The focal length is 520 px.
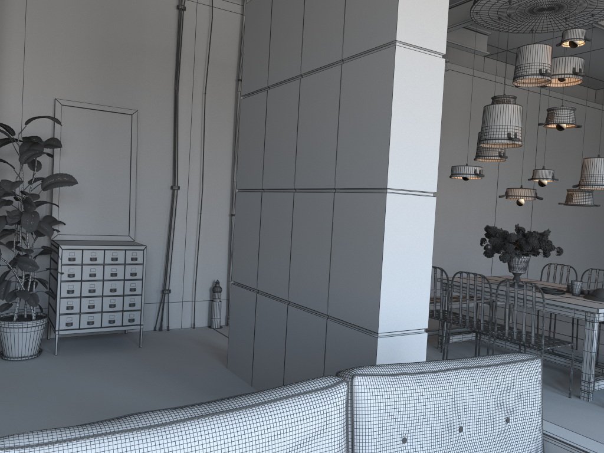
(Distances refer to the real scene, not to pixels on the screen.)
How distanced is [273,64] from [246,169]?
908 mm

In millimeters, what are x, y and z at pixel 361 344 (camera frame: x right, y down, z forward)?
(352, 695, 3075)

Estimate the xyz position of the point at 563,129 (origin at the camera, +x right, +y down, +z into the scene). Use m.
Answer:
(2.51, -0.93, 5.03)

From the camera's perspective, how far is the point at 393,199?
2.96 m

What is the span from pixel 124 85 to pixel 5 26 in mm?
1187

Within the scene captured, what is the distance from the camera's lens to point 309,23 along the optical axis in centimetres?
368

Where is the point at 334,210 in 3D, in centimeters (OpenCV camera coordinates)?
(21, -10, 336)

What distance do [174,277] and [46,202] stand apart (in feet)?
5.63

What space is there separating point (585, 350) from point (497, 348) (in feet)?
5.34

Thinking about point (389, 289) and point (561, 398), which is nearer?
point (389, 289)

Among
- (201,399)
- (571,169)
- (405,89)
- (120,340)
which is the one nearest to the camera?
(405,89)

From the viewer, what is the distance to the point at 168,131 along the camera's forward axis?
5.91 meters

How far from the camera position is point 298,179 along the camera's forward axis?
3.75 metres

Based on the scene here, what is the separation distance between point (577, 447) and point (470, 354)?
3.69m

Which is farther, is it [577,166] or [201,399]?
[577,166]

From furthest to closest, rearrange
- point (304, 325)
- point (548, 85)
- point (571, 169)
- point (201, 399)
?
1. point (571, 169)
2. point (548, 85)
3. point (201, 399)
4. point (304, 325)

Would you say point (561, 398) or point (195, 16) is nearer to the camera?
point (561, 398)

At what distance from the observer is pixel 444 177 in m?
8.23

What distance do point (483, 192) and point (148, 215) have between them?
219 inches

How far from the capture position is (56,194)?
523 centimetres

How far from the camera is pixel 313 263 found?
11.6 ft

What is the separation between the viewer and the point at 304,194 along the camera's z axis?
3.68 m

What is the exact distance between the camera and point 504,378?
2064 mm
